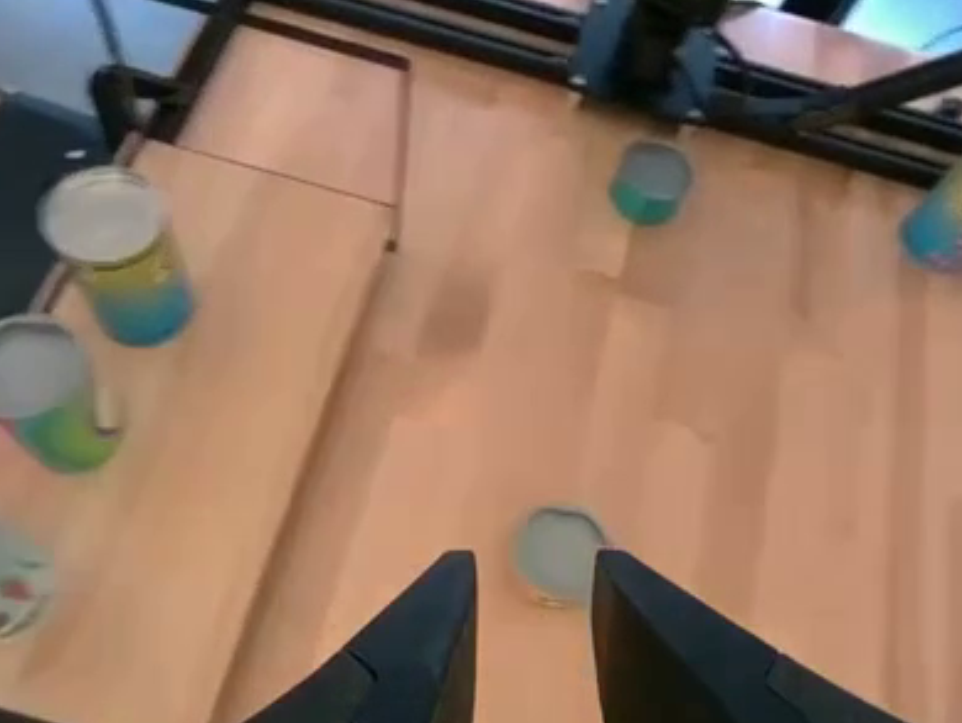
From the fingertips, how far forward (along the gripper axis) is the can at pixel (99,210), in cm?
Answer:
The can at pixel (99,210): 38.4 centimeters.
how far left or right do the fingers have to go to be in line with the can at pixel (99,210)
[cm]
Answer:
Probably 21.9 centimeters to the left.
